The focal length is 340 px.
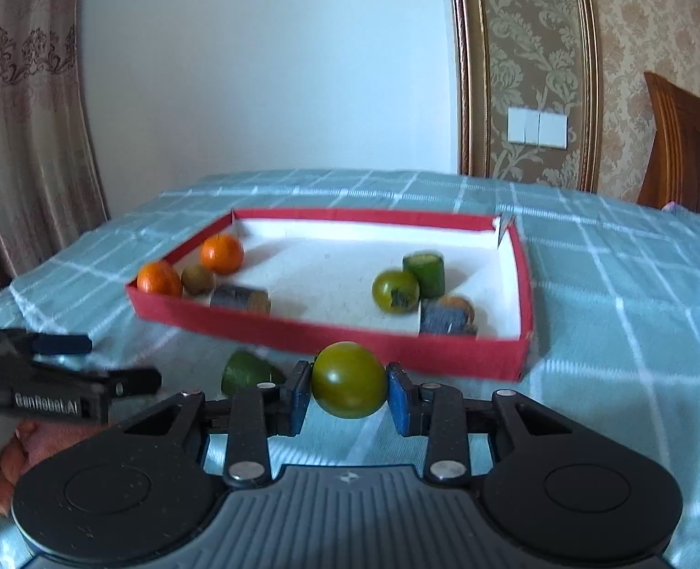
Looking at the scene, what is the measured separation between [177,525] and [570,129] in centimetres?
99.3

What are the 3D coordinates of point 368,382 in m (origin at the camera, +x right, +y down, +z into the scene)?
(0.006, 0.034, 0.116)

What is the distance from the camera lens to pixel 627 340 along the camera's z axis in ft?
0.642

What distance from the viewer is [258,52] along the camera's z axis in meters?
0.766

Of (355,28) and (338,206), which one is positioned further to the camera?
(355,28)

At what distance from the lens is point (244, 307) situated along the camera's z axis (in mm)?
219

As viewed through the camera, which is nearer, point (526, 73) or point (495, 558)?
point (495, 558)

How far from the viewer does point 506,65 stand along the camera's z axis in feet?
2.109

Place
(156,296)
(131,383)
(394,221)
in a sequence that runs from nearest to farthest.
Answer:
(131,383)
(156,296)
(394,221)

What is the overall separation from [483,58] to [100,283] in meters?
0.873

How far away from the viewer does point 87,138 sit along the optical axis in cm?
87.8

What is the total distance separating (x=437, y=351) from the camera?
0.182 meters

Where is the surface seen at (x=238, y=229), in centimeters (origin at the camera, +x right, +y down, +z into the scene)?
(-13.7, -6.8, 40.4)

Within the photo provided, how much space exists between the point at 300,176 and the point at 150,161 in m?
0.660

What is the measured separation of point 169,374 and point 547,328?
27.3 centimetres

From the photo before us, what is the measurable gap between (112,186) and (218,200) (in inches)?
31.17

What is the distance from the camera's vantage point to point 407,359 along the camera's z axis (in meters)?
0.193

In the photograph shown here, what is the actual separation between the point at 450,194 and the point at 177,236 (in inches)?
16.05

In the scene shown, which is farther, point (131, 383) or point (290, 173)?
point (290, 173)

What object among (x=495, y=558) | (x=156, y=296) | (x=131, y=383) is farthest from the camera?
(x=156, y=296)

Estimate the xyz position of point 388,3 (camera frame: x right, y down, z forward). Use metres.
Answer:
(0.101, -0.730, 0.666)

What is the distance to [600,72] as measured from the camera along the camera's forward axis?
60.5cm

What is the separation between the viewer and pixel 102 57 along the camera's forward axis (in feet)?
2.484
